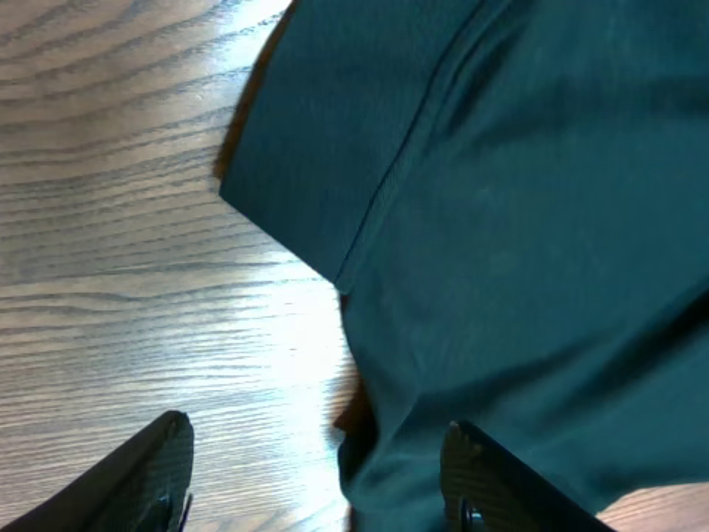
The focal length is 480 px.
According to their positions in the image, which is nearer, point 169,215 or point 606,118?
point 169,215

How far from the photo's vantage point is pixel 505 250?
0.755ft

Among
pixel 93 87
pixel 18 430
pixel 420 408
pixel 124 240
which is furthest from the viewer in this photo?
pixel 420 408

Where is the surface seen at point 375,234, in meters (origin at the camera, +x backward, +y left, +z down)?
(-0.208, -0.009, -0.014)

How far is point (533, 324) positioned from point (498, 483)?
0.200m

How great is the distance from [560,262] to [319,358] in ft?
0.416

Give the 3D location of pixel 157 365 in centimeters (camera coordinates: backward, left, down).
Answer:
(-21.2, 9.0, 4.5)

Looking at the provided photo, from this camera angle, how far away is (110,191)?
0.175m

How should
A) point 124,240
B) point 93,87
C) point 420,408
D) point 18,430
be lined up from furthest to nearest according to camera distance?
point 420,408 > point 18,430 > point 124,240 > point 93,87

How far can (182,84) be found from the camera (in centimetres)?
16.6

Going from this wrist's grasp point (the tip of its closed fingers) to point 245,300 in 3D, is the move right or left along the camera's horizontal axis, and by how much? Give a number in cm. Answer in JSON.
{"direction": "left", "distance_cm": 4.1}

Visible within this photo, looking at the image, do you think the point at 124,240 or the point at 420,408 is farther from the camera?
the point at 420,408

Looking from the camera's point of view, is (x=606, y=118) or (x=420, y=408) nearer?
(x=606, y=118)

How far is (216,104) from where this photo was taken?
0.563 feet

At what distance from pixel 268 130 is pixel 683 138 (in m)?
0.185

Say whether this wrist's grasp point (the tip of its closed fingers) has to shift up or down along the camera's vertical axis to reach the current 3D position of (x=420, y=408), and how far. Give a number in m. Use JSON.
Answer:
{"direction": "down", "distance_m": 0.043}

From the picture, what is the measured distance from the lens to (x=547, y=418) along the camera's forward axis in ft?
0.934

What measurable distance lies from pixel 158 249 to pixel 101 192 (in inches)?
1.19

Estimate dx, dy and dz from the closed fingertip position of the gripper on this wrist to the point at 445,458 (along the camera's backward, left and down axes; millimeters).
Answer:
(-1, -26, 4)

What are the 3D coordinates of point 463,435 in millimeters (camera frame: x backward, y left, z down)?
(-85, -19, 30)

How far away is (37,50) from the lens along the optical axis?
0.491 ft

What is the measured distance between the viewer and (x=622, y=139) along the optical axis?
21.8 centimetres

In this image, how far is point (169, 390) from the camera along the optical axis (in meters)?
0.220

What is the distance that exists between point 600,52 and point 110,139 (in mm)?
193

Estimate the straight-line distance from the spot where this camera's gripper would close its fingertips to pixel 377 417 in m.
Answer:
0.165

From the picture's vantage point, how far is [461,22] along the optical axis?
0.586 ft
